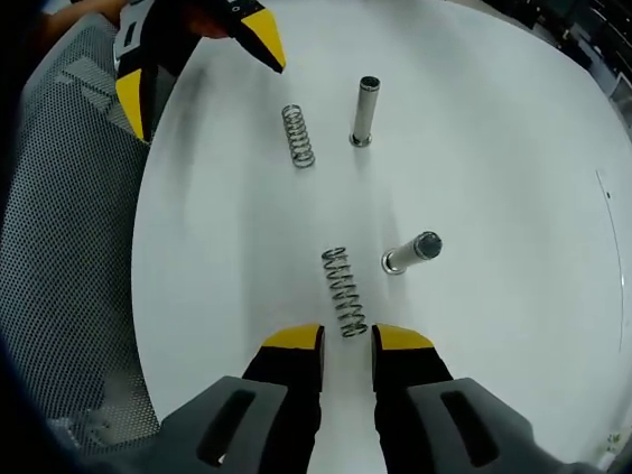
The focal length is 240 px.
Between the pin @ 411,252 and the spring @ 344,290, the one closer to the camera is the pin.
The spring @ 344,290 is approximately 1.6 cm in width.
